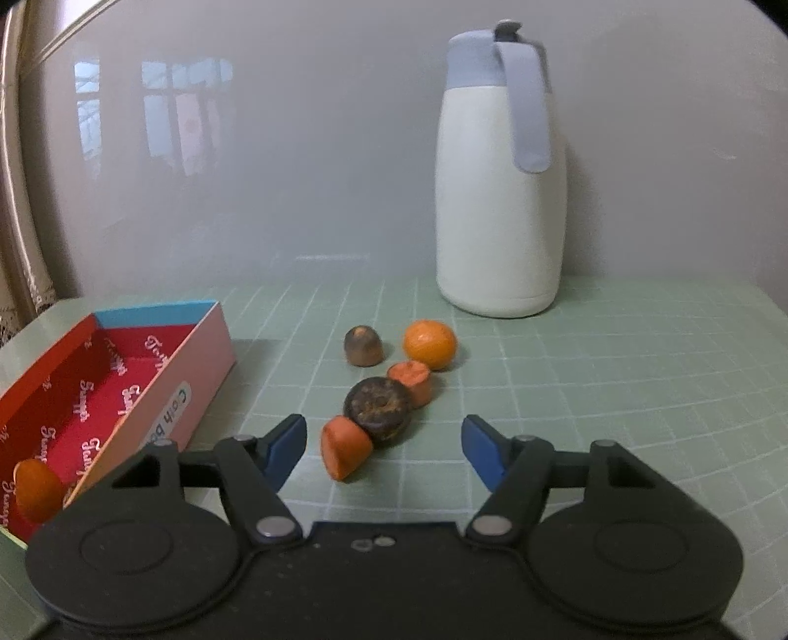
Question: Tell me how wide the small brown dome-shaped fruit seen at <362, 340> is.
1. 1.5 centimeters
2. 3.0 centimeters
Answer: 2

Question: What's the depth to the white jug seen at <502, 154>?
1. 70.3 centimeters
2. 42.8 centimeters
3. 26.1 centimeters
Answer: 3

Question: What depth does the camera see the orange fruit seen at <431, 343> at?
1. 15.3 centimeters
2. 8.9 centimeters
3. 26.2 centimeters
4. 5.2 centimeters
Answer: 3

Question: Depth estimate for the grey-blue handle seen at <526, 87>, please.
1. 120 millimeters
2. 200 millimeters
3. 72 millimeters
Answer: 2

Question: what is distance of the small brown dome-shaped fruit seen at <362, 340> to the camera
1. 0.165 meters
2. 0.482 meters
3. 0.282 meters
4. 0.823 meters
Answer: 3

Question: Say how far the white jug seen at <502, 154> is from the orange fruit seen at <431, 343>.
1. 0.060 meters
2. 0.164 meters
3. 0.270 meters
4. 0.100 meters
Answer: 2

